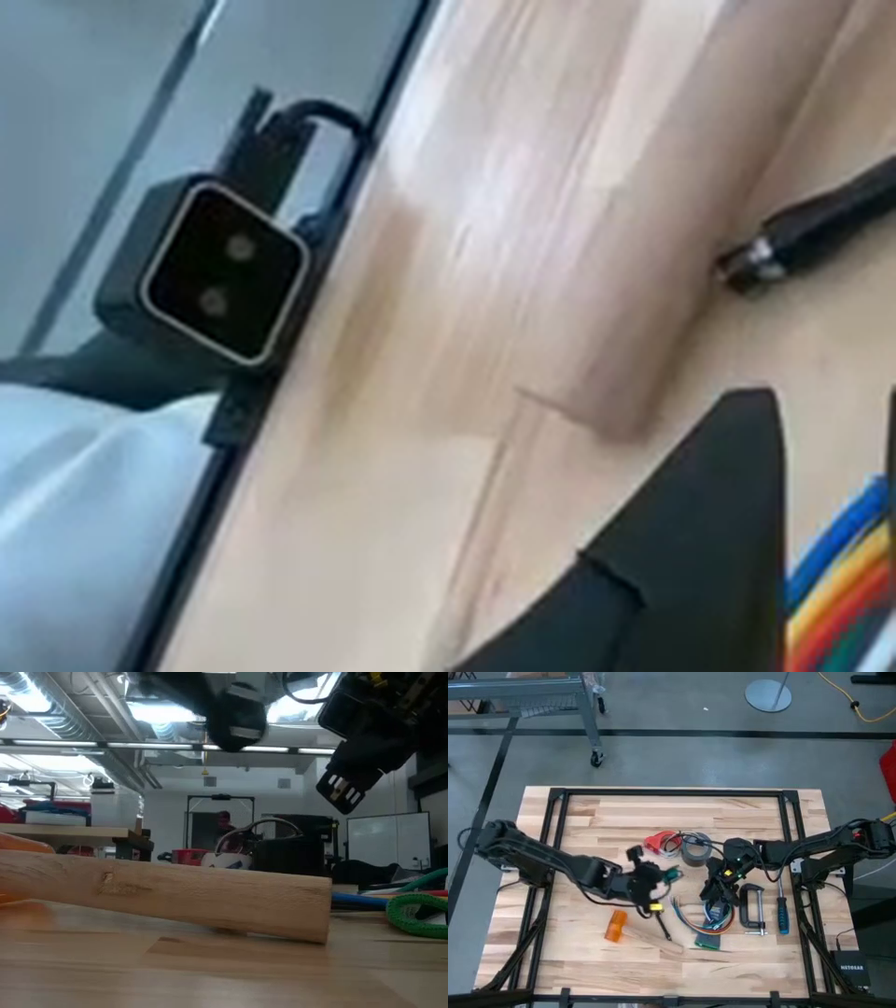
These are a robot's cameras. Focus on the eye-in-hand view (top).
(1) Pixel [469, 33] to pixel [734, 169], how far, in m? Number only.
Solution: 0.163
(2) Pixel [157, 586] to pixel [118, 66], how far, in m? Number only.
Solution: 2.427
(3) Pixel [638, 654] to pixel [206, 74], how far, in m? Number only.
Solution: 2.421
(4) Of pixel [249, 305] and pixel [734, 169], which is a longer way from the camera?
Solution: pixel [249, 305]
(5) Relative to the camera, is pixel [469, 33] farther off than pixel [118, 66]?
Solution: No.
